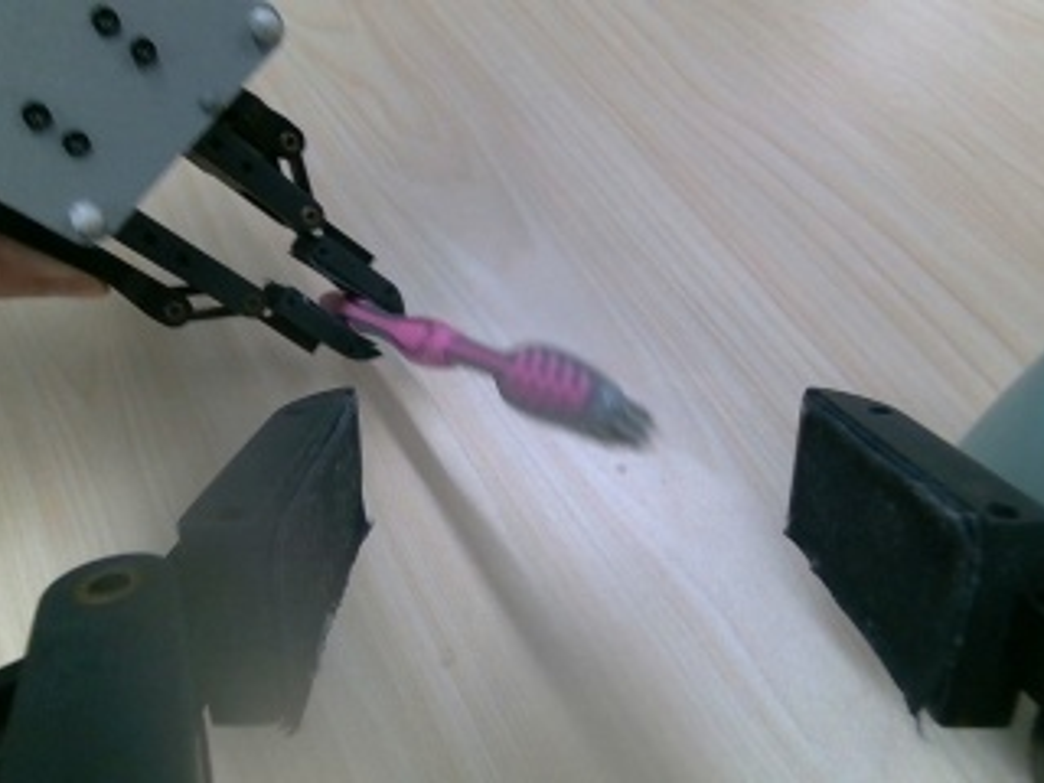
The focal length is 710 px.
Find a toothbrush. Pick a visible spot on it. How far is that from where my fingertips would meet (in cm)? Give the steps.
Where the fingertips would meet: at (570, 432), depth: about 11.2 cm
Toothbrush: at (422, 334), depth: about 23.2 cm
Forward = object depth - fingertip depth = 23.2 - 11.2 = 12.0 cm
Right of the fingertips: about -3.9 cm
Down from the fingertips: about -2.5 cm
Distance = sqrt(forward^2 + right^2 + down^2) = sqrt(12.0^2 + (-3.9)^2 + (-2.5)^2) = 12.9 cm
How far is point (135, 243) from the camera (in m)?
0.19
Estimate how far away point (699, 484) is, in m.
0.24
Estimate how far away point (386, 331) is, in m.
0.23
